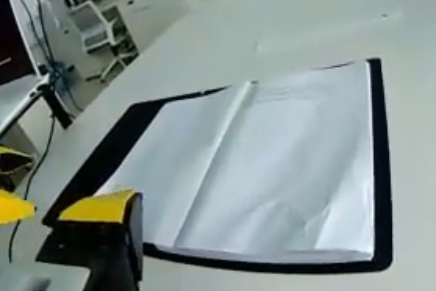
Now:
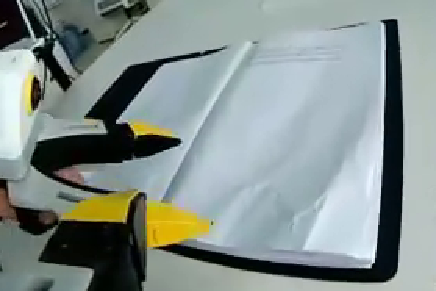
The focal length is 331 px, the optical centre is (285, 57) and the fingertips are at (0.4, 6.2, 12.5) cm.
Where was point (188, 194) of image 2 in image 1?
[208, 216]
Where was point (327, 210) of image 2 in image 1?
[332, 217]
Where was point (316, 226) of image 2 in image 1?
[324, 229]
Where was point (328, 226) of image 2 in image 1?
[334, 229]
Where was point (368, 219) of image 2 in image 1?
[365, 222]
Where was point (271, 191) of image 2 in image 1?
[283, 206]
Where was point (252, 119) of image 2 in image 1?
[259, 150]
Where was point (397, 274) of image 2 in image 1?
[393, 264]
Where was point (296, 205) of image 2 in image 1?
[306, 215]
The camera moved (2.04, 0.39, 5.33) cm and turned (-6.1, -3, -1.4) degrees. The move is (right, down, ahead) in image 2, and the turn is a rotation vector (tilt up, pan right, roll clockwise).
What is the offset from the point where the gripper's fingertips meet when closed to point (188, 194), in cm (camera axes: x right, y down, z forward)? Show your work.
Match in image 1: (208, 216)
Lens distortion: significant, but it mostly cancels in the depth
With the camera's turn undone = (208, 216) rotated by (6.1, 3, 1.4) degrees = (226, 172)
Disparity in x = 226 - 188 = 38 px
Pixels from centre = 226 - 285 = -59 px
Depth = (focal length * move right - pixels from centre * move ahead) / disparity = (331 * 2.04 - (-59) * 5.33) / 38 = (675.24 - (-314.47)) / 38 = 989.71 / 38 = 26.0 cm
Right of the camera ~ -8.4 cm
Down from the camera ~ 11.9 cm
From the fingertips = (right, down, depth) - fingertips = (-8.4, 11.9, 26.0) - (0.4, 6.2, 12.5) = (-8.8, 5.7, 13.5) cm
Between the fingers? no
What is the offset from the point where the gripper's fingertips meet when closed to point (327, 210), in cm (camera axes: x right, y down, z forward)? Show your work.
Match in image 1: (332, 217)
Lens distortion: too large to triangulate
Estimated depth ~ 19.9 cm
Right of the camera ~ 2.8 cm
Down from the camera ~ 10.0 cm
From the fingertips = (right, down, depth) - fingertips = (2.8, 10.0, 19.9) - (0.4, 6.2, 12.5) = (2.4, 3.8, 7.4) cm
Between the fingers? no
